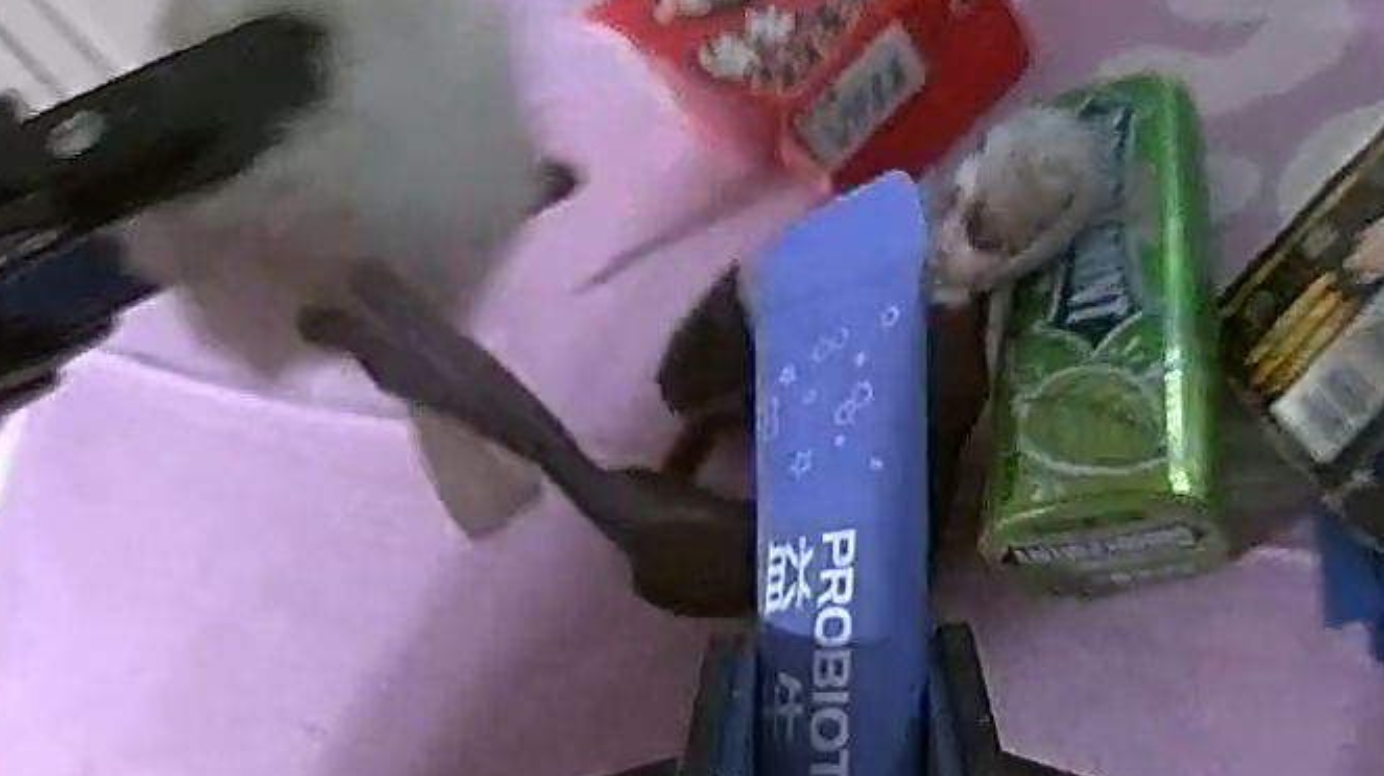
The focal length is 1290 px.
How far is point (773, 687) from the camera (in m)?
0.115
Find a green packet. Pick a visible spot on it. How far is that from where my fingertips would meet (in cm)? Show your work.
Where the fingertips would meet: at (824, 728), depth ≈ 12.9 cm
Green packet: at (1103, 351), depth ≈ 16.8 cm
Forward = object depth - fingertip depth = 16.8 - 12.9 = 3.9 cm
Right of the fingertips ≈ 3.7 cm
Down from the fingertips ≈ -3.9 cm
Total distance = √(forward² + right² + down²) = √(3.9² + 3.7² + (-3.9)²) = 6.6 cm
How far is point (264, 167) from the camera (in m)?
0.152
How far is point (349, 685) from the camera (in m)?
0.227
